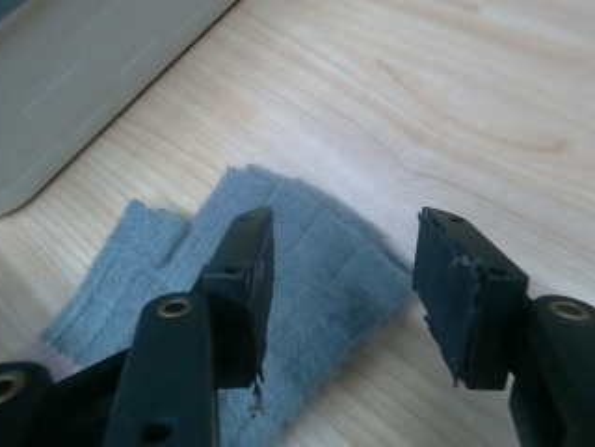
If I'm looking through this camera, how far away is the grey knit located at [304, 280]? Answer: Around 16.2 cm.
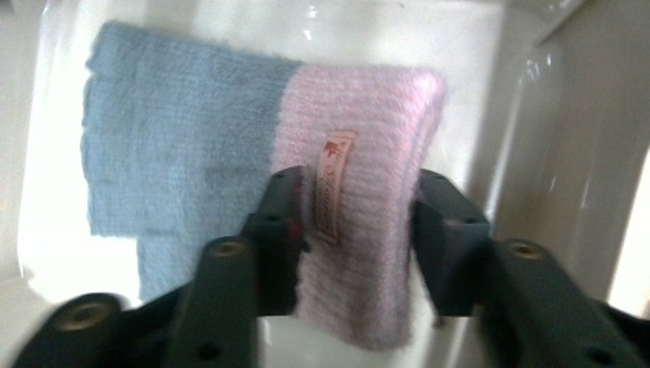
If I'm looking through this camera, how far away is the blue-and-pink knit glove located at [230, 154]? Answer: Around 13.6 cm.
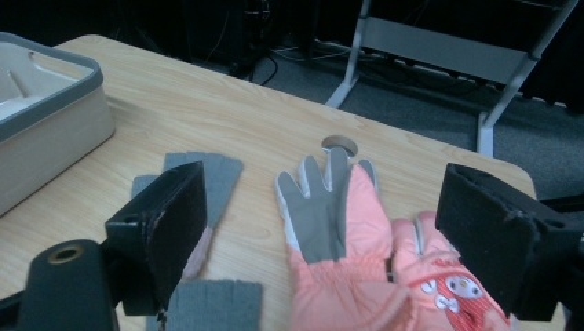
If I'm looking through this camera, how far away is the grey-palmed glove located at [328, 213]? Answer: Around 28.2 cm.
